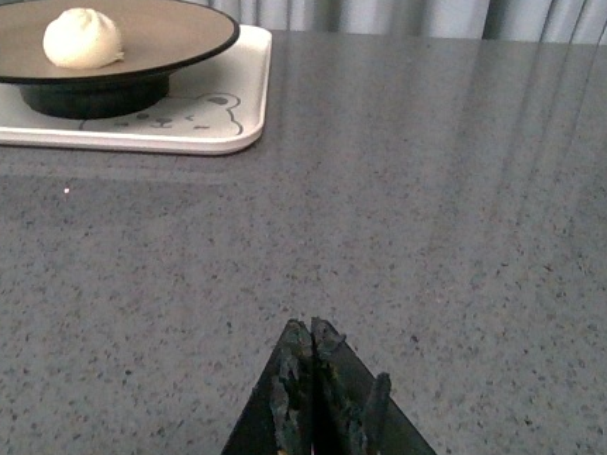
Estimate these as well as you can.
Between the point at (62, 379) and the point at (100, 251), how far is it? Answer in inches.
about 3.2 in

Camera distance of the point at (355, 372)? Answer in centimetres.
about 8.5 cm

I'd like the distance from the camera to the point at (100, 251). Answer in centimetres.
about 27.0 cm

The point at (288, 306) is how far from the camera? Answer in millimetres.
about 248 mm

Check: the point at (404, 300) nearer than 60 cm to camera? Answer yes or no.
yes

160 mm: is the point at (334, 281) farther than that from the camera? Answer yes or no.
yes

